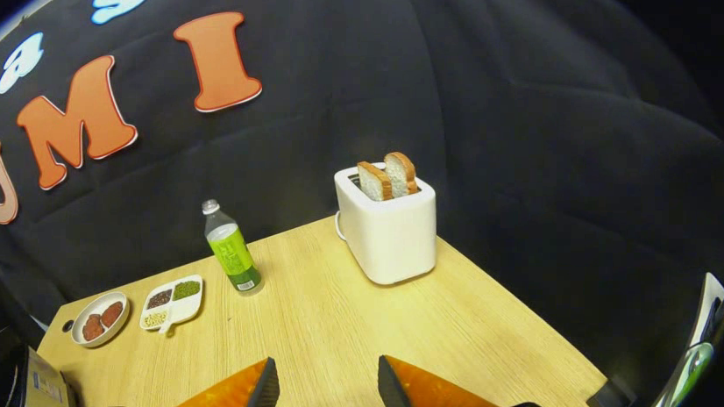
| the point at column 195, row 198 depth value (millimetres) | 633 |
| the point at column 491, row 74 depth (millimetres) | 604 |
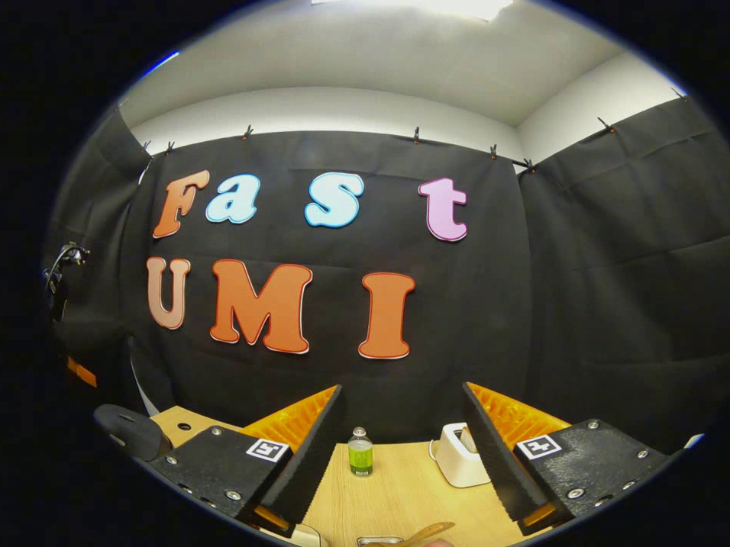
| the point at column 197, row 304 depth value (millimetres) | 747 |
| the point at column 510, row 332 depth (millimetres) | 802 |
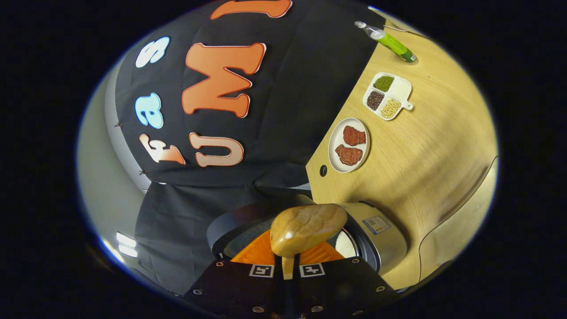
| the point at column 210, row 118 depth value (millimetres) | 576 |
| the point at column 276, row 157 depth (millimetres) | 841 |
